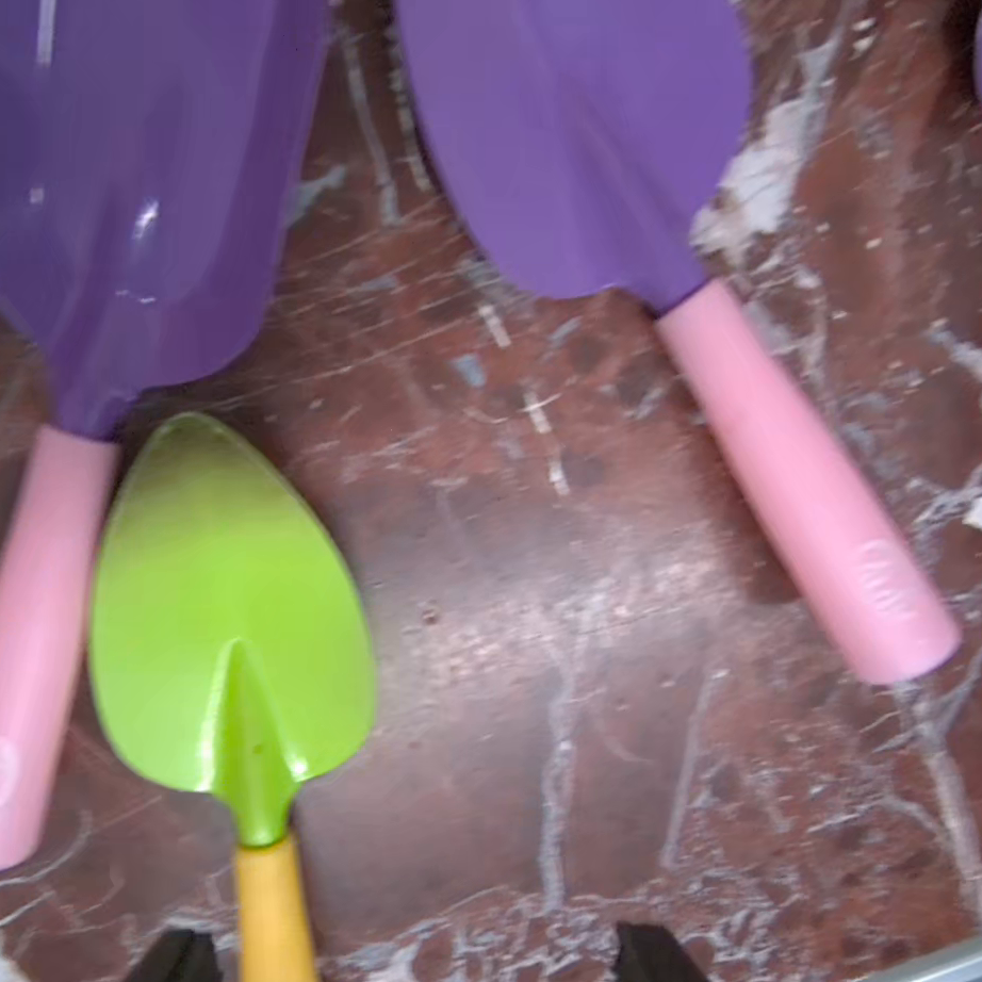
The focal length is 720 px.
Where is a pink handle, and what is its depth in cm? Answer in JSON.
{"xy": [838, 542], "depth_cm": 17.0}
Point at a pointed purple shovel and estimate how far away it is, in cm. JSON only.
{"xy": [569, 27], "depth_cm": 15.7}
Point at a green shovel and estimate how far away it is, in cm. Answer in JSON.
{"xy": [228, 626], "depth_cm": 18.8}
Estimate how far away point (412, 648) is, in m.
0.201
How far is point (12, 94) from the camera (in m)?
0.140
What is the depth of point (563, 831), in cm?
22.3
